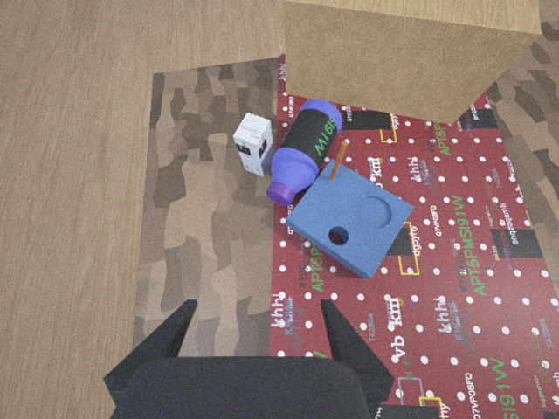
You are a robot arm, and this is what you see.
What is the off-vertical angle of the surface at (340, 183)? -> 90 degrees
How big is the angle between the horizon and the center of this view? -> 71 degrees
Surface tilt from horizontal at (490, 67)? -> 90 degrees
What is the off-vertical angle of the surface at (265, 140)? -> 0 degrees
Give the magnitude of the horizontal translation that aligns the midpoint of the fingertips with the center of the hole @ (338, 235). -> 8.9 centimeters
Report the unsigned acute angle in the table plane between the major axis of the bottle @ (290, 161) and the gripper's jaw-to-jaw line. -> 64 degrees
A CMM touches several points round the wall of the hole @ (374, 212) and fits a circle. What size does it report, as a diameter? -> 3.6 centimeters
